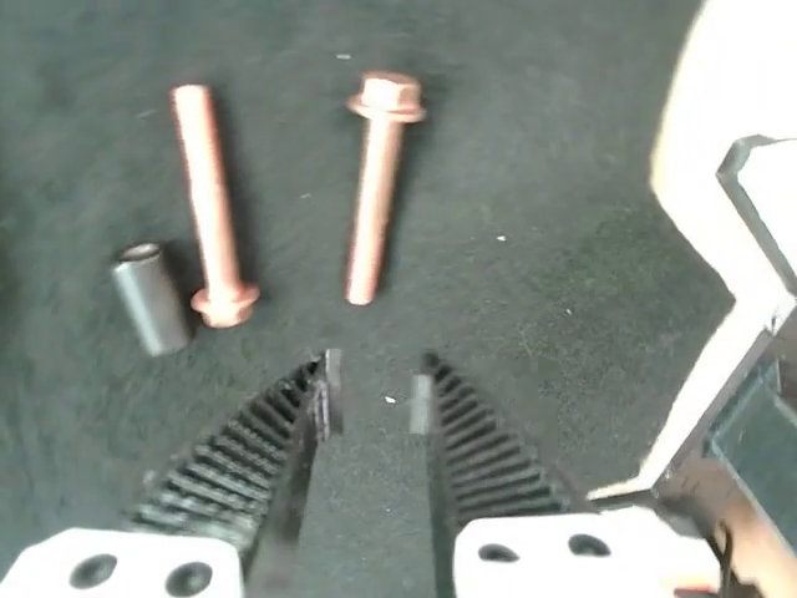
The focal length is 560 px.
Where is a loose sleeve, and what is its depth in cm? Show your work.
Position in the image: (153, 300)
Endpoints: (131, 247), (170, 352)
Size in the image = √((170 - 131)² + (352 - 247)²) = 112 px
Physical size ≈ 3.9 cm
Depth = focal length · physical size / size in the image = 560 · 3.9 / 112 = 19.5 cm
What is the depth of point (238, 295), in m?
0.19
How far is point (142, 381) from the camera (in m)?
0.21
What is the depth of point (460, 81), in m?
0.16
